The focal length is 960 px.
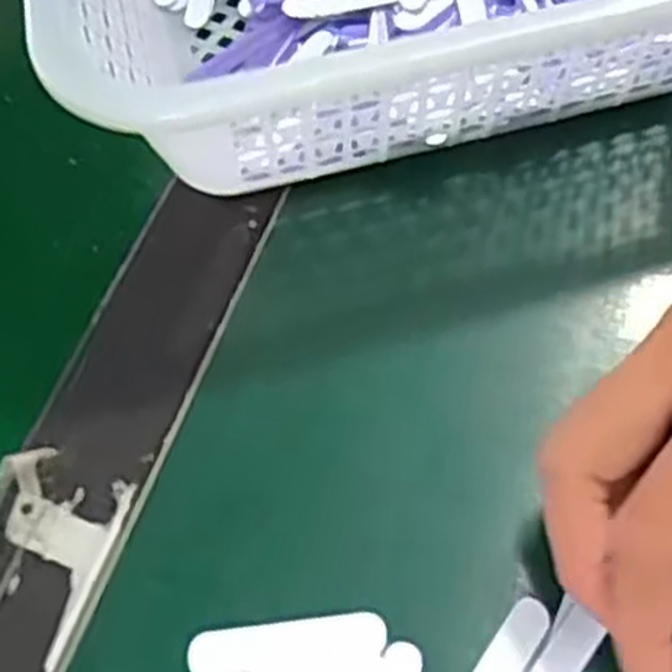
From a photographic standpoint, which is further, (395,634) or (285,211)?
(285,211)

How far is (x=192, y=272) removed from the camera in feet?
1.083

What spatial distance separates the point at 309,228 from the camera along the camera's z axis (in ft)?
1.113

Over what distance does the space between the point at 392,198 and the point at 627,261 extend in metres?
0.085

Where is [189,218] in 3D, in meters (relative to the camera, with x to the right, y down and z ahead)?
(-0.051, -0.042, 0.340)

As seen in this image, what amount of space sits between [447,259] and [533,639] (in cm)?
12.2

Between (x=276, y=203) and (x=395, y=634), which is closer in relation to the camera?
(x=395, y=634)

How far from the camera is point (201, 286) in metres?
0.326

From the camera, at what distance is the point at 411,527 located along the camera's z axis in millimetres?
287

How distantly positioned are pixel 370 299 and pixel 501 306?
43 millimetres

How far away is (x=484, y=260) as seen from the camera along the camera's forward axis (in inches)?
12.96

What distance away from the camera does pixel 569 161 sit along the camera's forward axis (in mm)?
343

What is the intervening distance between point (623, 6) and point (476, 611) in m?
0.173

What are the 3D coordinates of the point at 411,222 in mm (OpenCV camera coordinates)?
(27, -40, 337)

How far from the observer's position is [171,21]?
38.5 centimetres

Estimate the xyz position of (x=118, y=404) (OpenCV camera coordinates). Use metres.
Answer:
(-0.067, 0.020, 0.311)

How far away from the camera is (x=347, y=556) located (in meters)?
0.282

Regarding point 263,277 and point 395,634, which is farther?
point 263,277

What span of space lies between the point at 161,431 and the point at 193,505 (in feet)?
0.085

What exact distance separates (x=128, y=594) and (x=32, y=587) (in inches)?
1.08

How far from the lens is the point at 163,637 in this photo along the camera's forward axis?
10.86 inches
